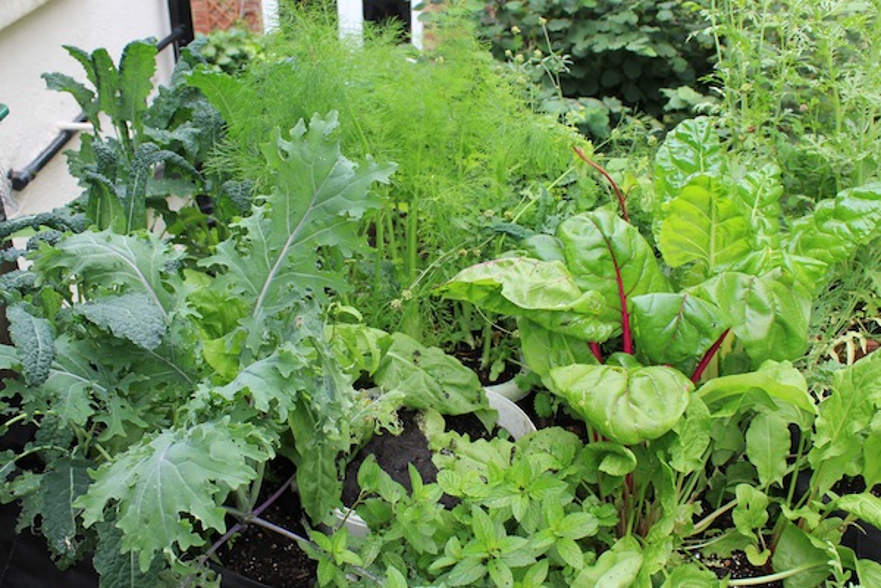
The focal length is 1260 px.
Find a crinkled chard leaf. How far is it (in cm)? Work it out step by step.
Pixel: (624, 399)
Endpoints: (551, 387), (684, 407)
Size in pixels = √((684 − 551)² + (407 − 387)²) = 134 px
Actual size ≈ 15.0 cm
Depth = focal length × actual size ÷ size in pixels = 1260 × 15.0 ÷ 134 = 141.0 cm
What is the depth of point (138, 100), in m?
1.826
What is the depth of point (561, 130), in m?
1.861
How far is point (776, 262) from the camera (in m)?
1.543
